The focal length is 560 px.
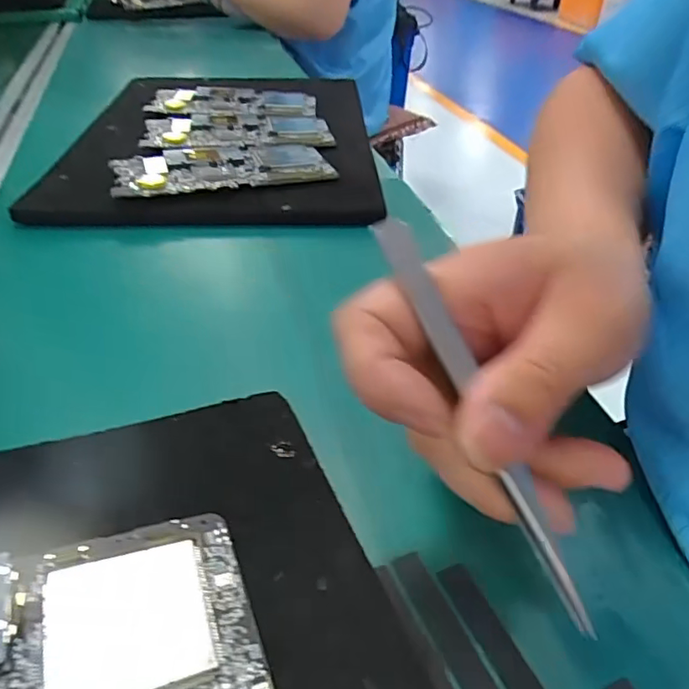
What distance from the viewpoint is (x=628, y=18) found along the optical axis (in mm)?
292

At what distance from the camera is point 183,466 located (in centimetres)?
20.8

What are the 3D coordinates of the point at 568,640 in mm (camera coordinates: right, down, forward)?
(70, 92, 173)

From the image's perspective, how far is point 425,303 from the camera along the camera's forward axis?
16.0 centimetres

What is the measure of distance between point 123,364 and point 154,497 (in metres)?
0.173

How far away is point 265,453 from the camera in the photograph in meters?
0.216

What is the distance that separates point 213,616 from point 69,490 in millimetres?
73

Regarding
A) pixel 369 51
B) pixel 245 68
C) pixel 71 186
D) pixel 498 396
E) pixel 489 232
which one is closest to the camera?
pixel 498 396

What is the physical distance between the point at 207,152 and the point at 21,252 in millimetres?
155

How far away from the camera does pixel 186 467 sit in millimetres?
208

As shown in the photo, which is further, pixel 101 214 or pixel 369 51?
pixel 369 51

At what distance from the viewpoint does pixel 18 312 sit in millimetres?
340

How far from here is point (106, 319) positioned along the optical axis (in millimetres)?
349

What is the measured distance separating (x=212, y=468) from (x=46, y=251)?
0.234 metres

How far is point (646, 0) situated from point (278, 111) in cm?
32.2

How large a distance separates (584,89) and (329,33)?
0.844m

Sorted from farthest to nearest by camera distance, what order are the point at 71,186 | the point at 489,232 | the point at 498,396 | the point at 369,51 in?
the point at 489,232 → the point at 369,51 → the point at 71,186 → the point at 498,396

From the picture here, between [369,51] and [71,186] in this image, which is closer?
[71,186]

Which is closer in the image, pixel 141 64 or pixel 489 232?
pixel 141 64

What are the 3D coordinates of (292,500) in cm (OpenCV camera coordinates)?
(-1.9, 5.6, 20.1)

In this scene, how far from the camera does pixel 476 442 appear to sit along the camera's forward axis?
140 mm

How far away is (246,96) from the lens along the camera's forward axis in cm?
55.9

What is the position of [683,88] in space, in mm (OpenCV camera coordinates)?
(140, -106, 230)
